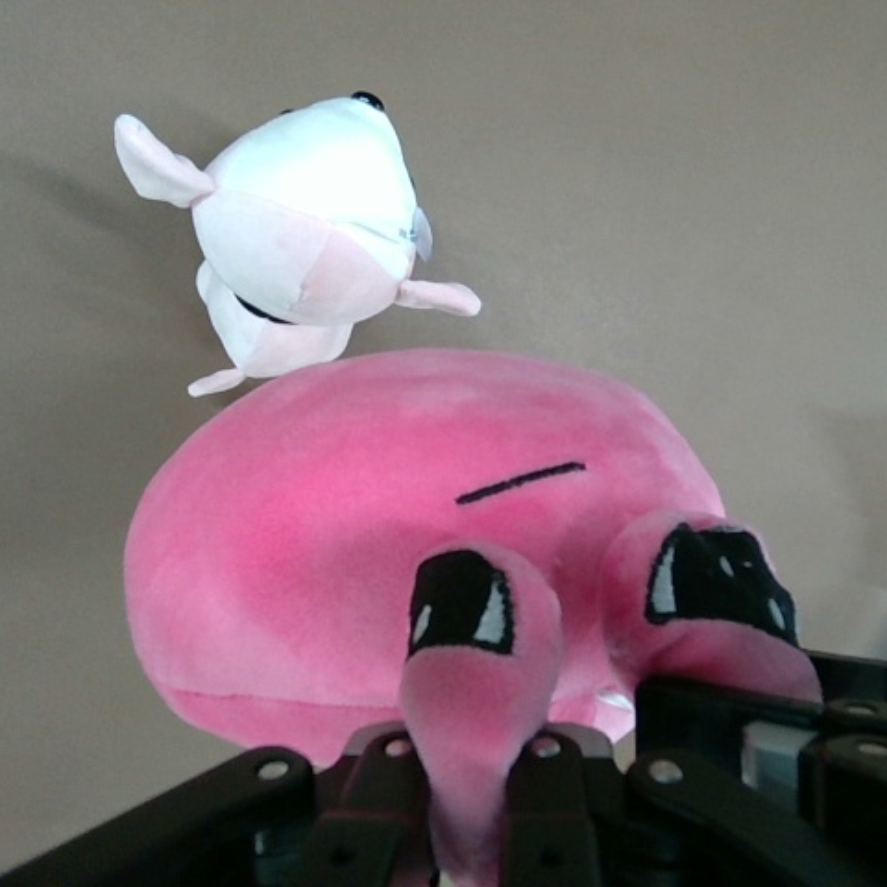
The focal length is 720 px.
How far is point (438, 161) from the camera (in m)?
0.48
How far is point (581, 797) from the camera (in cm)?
10.5
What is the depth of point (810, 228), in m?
0.61
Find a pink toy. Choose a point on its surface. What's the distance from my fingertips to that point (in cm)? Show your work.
Where the fingertips would meet: at (489, 722), depth ≈ 16.4 cm
Pink toy: at (457, 544), depth ≈ 15.7 cm
Ahead = object depth − fingertip depth = 15.7 − 16.4 = -0.7 cm
Right of the fingertips ≈ -0.7 cm
Down from the fingertips ≈ -4.2 cm
Distance = √(ahead² + right² + down²) = √((-0.7)² + (-0.7)² + (-4.2)²) = 4.3 cm
